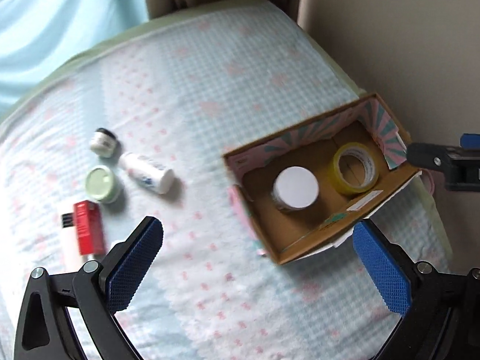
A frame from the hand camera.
Which side of the image would the yellow tape roll move toward on its way to the small black-capped jar near (x=102, y=140), the left or the right? -> Left
The yellow tape roll stays put; to reach it, must the open cardboard box near (x=336, y=235) move farther from the camera or closer to it? -> Farther
Hey, how would you shift the white bottle near (x=147, y=172) so it ends up where the white-lidded jar near (x=296, y=187) is? Use the camera's left/right, up/down and forward/back. -> 25cm to the right, 2cm down and 1cm back
right or left: to end up in the horizontal centre of the frame, which way does the green-lidded jar near (x=100, y=183) move? -> Right
